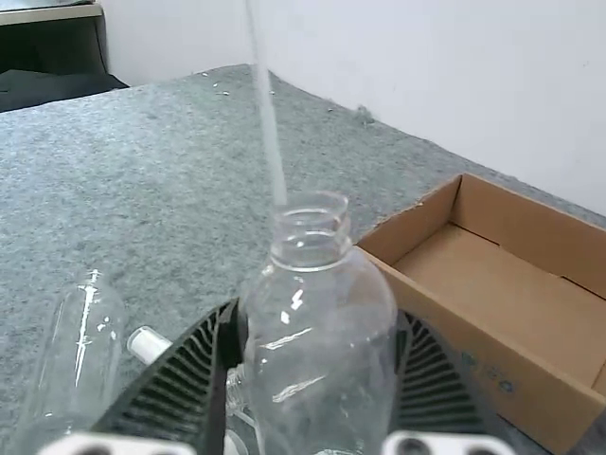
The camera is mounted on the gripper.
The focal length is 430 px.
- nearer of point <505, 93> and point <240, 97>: Point <505, 93>.
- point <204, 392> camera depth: 0.090 metres.
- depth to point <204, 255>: 0.340 metres.
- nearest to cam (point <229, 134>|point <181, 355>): Point <181, 355>.
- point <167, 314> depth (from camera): 0.290 metres.
